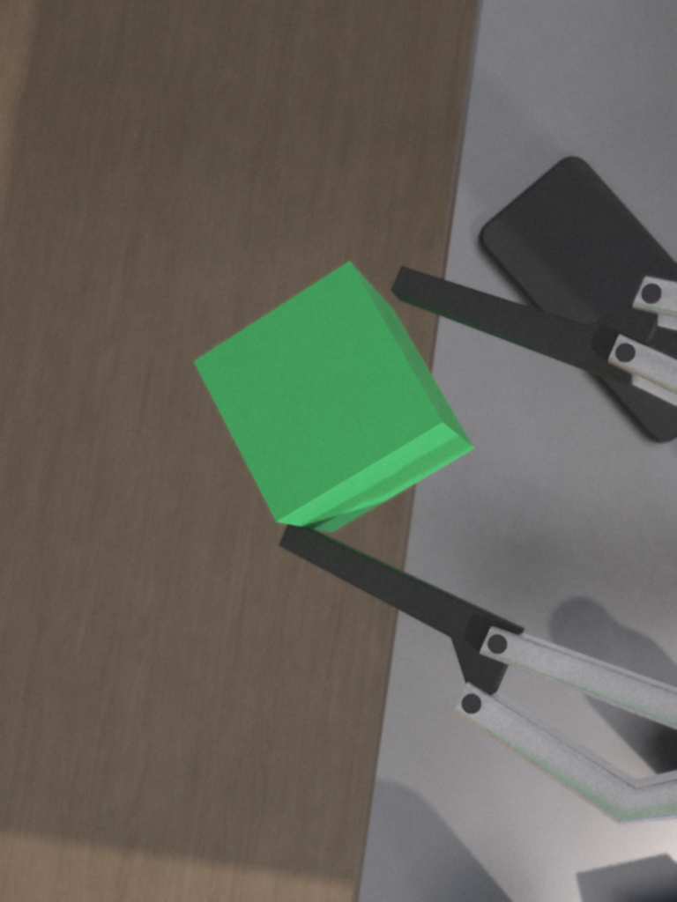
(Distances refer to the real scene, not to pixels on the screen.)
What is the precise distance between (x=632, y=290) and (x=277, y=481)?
34.6 cm

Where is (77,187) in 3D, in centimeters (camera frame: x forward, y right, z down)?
(118.7, -29.4, -29.7)

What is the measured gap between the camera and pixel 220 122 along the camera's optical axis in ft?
3.911

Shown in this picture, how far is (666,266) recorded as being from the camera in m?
0.539

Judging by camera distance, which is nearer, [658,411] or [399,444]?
[399,444]

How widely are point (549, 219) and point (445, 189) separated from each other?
66.9cm

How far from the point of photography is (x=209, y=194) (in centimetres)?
118.6

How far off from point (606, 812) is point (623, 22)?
1.496 feet

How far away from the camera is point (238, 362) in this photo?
254 mm

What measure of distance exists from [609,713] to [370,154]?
2.668 feet

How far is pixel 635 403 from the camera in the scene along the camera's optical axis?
53.4 cm

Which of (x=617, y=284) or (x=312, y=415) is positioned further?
(x=617, y=284)

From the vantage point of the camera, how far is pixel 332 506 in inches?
10.24

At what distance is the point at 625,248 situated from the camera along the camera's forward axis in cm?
54.0

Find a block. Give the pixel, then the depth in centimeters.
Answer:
(331, 403), 24.6 centimeters

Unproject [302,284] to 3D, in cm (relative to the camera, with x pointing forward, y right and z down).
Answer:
(117.9, -4.0, -18.7)

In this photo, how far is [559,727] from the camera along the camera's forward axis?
0.530 m

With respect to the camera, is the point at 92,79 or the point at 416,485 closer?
the point at 416,485
